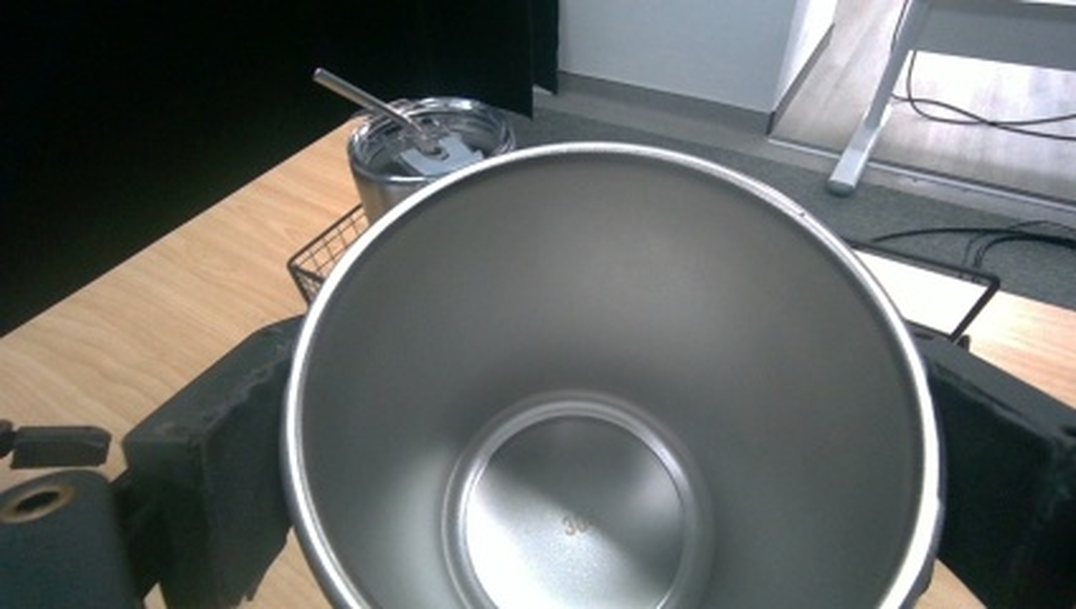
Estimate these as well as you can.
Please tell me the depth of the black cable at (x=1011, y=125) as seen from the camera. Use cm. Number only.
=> 165.7
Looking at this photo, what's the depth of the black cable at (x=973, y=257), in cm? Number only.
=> 130.8
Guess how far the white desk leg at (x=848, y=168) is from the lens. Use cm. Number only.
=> 150.8
